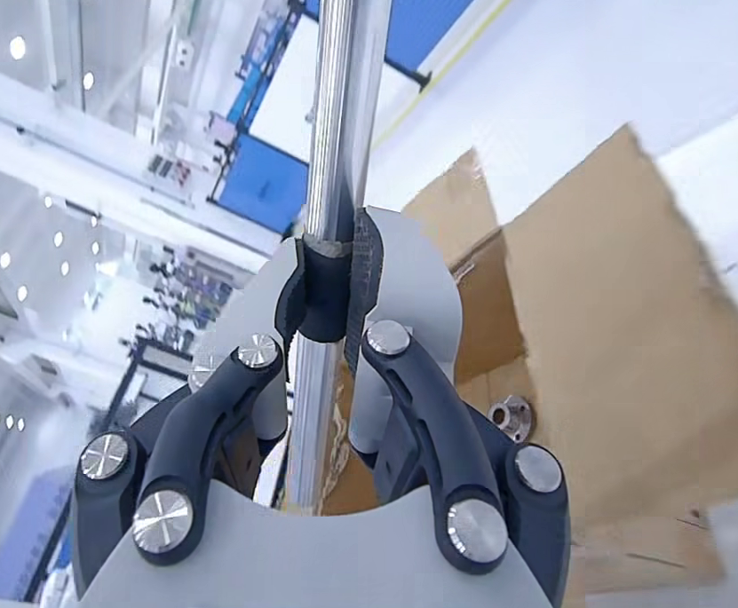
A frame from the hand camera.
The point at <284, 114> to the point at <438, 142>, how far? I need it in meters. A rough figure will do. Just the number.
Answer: 1.79
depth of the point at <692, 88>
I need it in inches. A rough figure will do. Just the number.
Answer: 45
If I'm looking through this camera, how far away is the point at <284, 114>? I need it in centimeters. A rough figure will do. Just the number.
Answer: 364
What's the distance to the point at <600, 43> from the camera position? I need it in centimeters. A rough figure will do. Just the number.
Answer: 152
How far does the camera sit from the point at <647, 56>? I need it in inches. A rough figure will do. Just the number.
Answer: 51
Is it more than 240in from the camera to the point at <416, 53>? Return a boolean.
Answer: false
